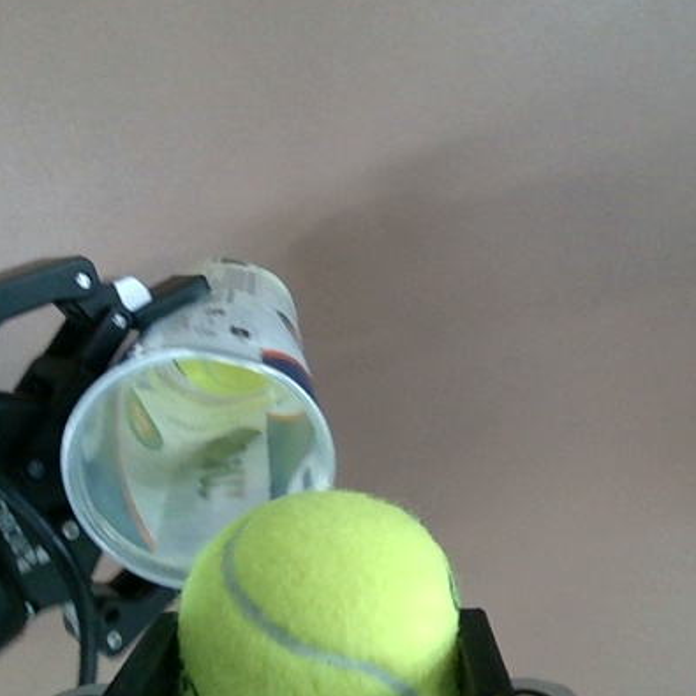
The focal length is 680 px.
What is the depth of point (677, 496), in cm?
46.4
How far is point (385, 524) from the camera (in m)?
0.147
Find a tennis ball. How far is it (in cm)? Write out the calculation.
Location: (319, 624)
Edge pixels: (180, 650), (455, 650)
Size in the image = 455 - 180 = 275 px
Actual size ~ 5.4 cm
Depth = focal length * actual size / size in the image = 680 * 5.4 / 275 = 13.4 cm
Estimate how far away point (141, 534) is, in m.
0.201
